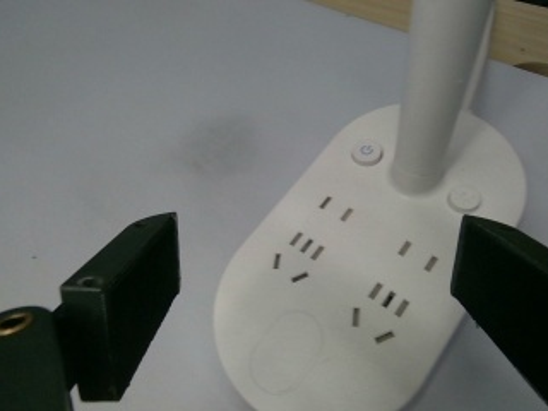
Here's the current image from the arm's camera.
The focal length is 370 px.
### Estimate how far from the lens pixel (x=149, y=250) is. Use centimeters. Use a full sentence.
Relative to the camera, pixel (x=149, y=250) sits at a depth of 8.0 centimetres.

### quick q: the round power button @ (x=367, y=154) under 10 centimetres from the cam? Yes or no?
no

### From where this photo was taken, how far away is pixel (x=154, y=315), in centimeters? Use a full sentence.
By my estimate, pixel (x=154, y=315) is 8.2 centimetres from the camera.

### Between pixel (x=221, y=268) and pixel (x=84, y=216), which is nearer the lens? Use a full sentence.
From the camera's viewpoint, the closer of pixel (x=84, y=216) and pixel (x=221, y=268) is pixel (x=221, y=268).

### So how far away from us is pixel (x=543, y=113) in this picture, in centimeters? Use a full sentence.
The picture puts pixel (x=543, y=113) at a depth of 21.5 centimetres.

